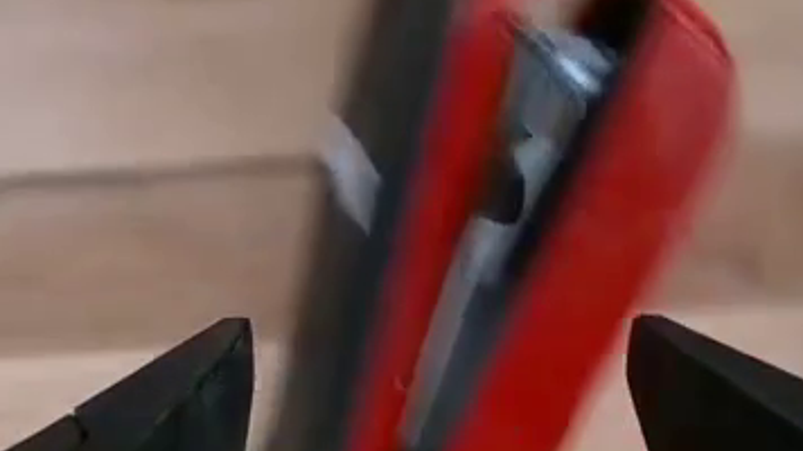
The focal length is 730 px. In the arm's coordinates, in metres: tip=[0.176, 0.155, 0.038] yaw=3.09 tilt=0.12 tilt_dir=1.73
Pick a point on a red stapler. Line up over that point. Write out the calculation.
Red stapler: at (497, 222)
Spot straight below the gripper: (446, 304)
Offset right in the image ~ 0.008 m
Offset up in the image ~ 0.012 m
Image right, in the arm's axes = (cos(yaw), sin(yaw)) = (cos(3.09), sin(3.09)) = (-0.999, 0.052)
Image up, in the arm's axes = (-sin(yaw), cos(yaw)) = (-0.052, -0.999)
Move = offset right * image right + offset up * image up = 0.008 * (-0.999, 0.052) + 0.012 * (-0.052, -0.999) = (-0.009, -0.012) m
New position = tip + move = (0.176, 0.155) + (-0.009, -0.012) = (0.167, 0.143) m
Distance to move = sqrt((-0.009)**2 + (-0.012)**2) = 0.015 m
Already lined up (within 0.02 m)? 0.015 < 0.02, so yes
